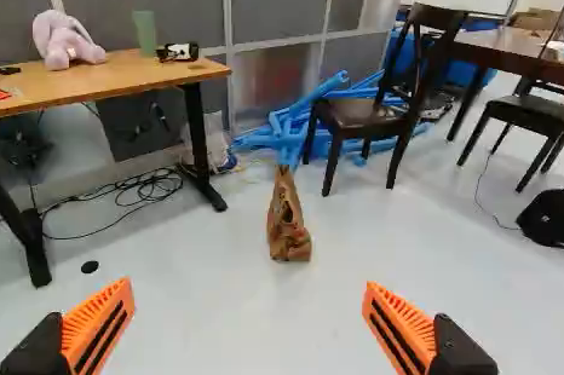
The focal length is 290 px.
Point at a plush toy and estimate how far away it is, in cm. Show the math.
Pixel: (61, 42)
Edges: (34, 43), (89, 33)
Size in pixels = √((89 - 34)² + (43 - 33)²) = 56 px
Real size ≈ 22.2 cm
Depth = focal length × real size / size in pixels = 290 × 22.2 / 56 = 115.0 cm
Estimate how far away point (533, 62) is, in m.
1.111
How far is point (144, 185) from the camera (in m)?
1.791
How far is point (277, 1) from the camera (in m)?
1.818
